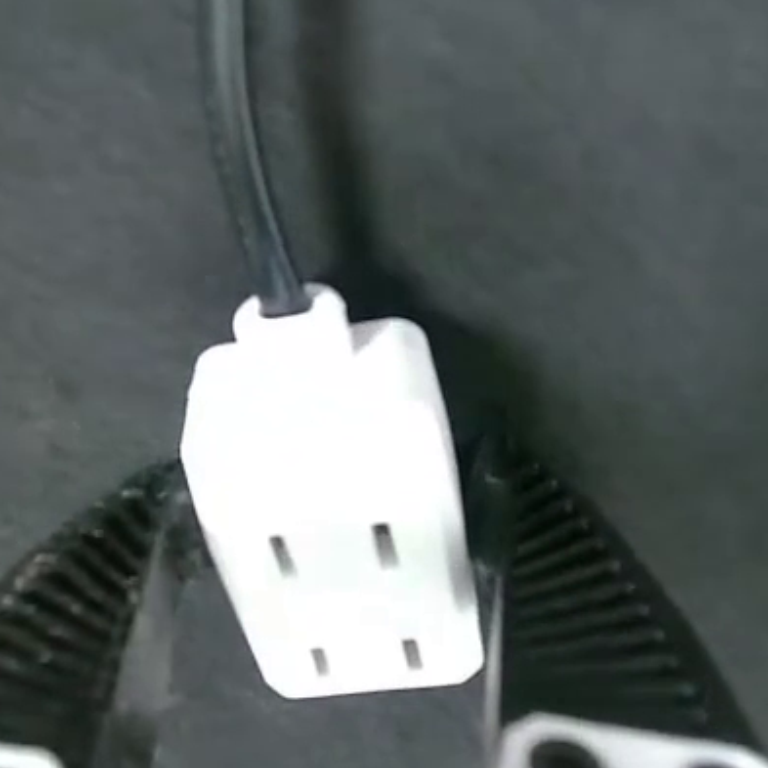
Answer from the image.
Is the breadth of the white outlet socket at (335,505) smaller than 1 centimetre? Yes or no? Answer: no
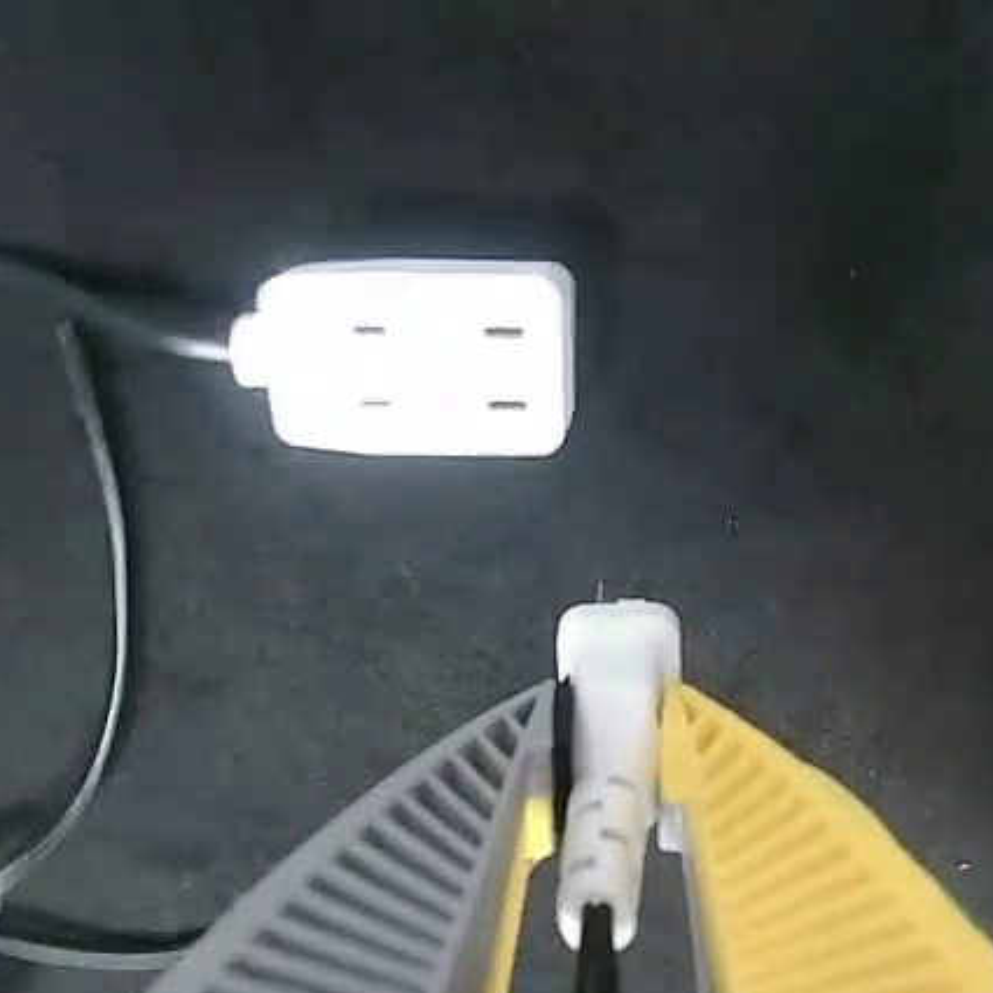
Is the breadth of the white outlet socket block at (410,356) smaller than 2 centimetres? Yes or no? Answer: no
